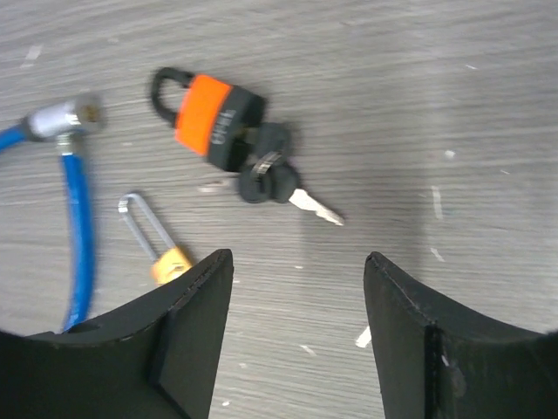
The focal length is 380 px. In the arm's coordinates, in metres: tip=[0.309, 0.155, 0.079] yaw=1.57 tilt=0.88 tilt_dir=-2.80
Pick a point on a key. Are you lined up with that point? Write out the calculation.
Key: pixel (288, 192)
Where the gripper would land, going straight down: (342, 240)
Error right in the picture ≈ -0.029 m
Error up in the picture ≈ 0.026 m
Picture right, in the arm's axes = (cos(yaw), sin(yaw)) = (cos(1.57), sin(1.57)) = (0.001, 1.000)
Picture up, in the arm's axes = (-sin(yaw), cos(yaw)) = (-1.000, 0.001)
Move = error right × picture right + error up × picture up = -0.029 × (0.001, 1.000) + 0.026 × (-1.000, 0.001) = (-0.026, -0.029) m
Goal = tip + move = (0.309, 0.155) + (-0.026, -0.029) = (0.283, 0.126) m
Distance to move = √((-0.026)² + (-0.029)²) = 0.039 m
Lined up (within 0.02 m)? 0.039 ≥ 0.02, so no
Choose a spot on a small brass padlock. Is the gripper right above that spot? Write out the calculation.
Small brass padlock: pixel (173, 264)
Where the gripper would land, going straight down: (342, 240)
Error right in the picture ≈ -0.108 m
Error up in the picture ≈ -0.020 m
Picture right, in the arm's axes = (cos(yaw), sin(yaw)) = (cos(1.57), sin(1.57)) = (0.001, 1.000)
Picture up, in the arm's axes = (-sin(yaw), cos(yaw)) = (-1.000, 0.001)
Move = error right × picture right + error up × picture up = -0.108 × (0.001, 1.000) + (-0.020) × (-1.000, 0.001) = (0.020, -0.108) m
Goal = tip + move = (0.309, 0.155) + (0.020, -0.108) = (0.329, 0.047) m
Distance to move = √(0.020² + (-0.108)²) = 0.110 m
Lined up (within 0.02 m)? 0.110 ≥ 0.02, so no
